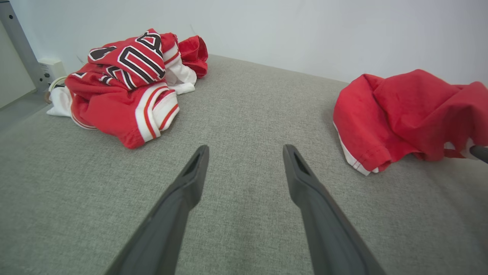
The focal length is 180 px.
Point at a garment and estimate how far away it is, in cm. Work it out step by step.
Position in the image: (404, 110)
Edges: (404, 73), (420, 158)
Span in the image = √((420 − 404)² + (158 − 73)²) = 86 px
True span ≈ 10.7 cm
Depth = focal length × true span / span in the image = 180 × 10.7 / 86 = 22.4 cm
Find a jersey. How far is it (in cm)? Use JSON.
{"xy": [126, 76], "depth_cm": 19.8}
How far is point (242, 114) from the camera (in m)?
0.240
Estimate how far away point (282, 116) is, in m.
0.246
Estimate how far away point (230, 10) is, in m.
0.522
